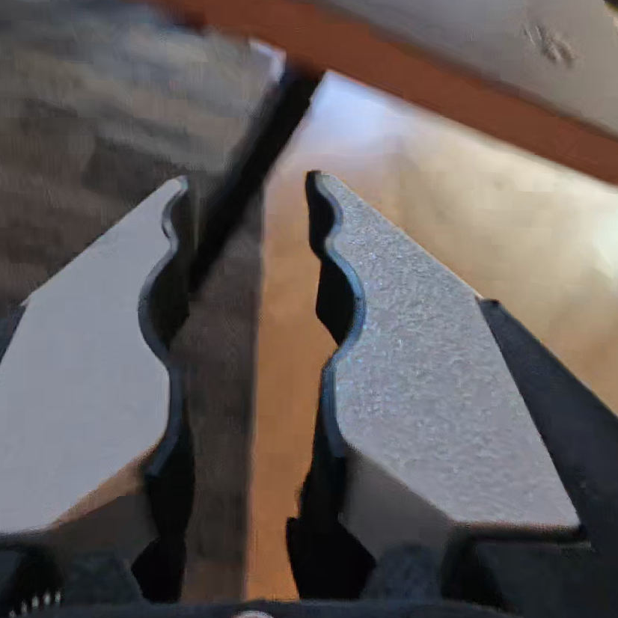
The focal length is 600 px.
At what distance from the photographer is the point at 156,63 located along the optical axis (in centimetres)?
170.2

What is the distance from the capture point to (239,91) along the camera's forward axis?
180.6 centimetres

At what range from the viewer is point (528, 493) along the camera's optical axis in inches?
2.84

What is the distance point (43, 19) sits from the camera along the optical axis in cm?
157.4

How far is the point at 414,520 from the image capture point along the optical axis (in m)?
0.070

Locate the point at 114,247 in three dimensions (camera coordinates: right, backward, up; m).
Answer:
(-0.035, -0.105, 0.012)

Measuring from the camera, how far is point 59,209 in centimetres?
133.2

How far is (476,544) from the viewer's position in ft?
0.222

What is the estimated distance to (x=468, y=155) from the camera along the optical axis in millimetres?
2223

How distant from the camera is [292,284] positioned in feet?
5.073

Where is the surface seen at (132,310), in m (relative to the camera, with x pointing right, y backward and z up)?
(-0.028, -0.091, 0.001)
